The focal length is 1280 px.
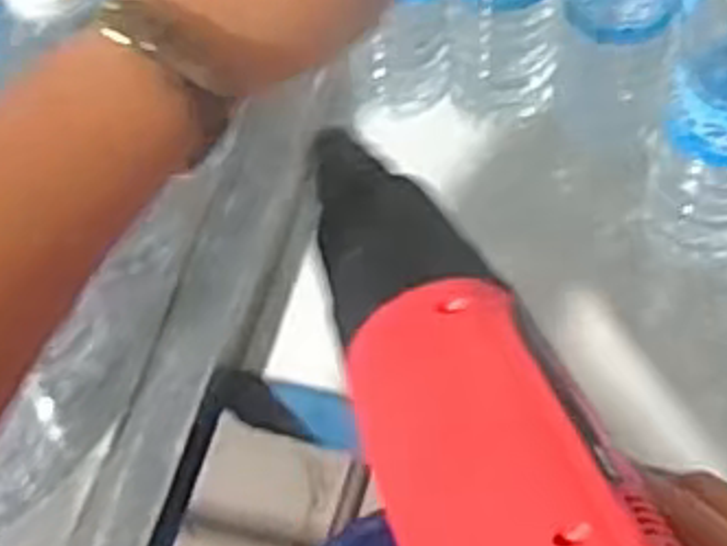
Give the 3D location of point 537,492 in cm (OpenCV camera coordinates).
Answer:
(5.0, 6.2, 36.6)

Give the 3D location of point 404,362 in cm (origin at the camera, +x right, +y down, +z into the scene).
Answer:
(1.3, 2.9, 41.2)

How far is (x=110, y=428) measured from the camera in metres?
0.631

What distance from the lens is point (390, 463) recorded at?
1.347 ft

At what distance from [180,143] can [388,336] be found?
97 millimetres

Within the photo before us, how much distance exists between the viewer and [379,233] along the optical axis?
474 mm

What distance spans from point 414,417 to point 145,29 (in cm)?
14.4

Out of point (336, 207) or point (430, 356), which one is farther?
point (336, 207)

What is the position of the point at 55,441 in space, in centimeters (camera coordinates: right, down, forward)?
(-14.8, 8.1, 63.2)

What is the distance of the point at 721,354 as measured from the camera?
662mm

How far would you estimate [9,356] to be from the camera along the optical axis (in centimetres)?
33.8

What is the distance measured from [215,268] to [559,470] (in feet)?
1.084

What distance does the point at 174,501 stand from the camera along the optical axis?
60.5 centimetres

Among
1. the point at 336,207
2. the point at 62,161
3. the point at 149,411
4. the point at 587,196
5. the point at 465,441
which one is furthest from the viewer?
the point at 587,196

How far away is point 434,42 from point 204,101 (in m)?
0.355

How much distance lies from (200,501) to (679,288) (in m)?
0.896

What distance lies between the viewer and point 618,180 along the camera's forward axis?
2.360 feet

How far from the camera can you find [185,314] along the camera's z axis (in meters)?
0.654

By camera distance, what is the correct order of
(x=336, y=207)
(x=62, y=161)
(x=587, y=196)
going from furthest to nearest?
(x=587, y=196) > (x=336, y=207) > (x=62, y=161)

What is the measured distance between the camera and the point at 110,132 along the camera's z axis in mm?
350

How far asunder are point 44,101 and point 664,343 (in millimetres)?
419

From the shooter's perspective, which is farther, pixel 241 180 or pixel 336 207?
pixel 241 180

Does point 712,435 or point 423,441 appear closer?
point 423,441
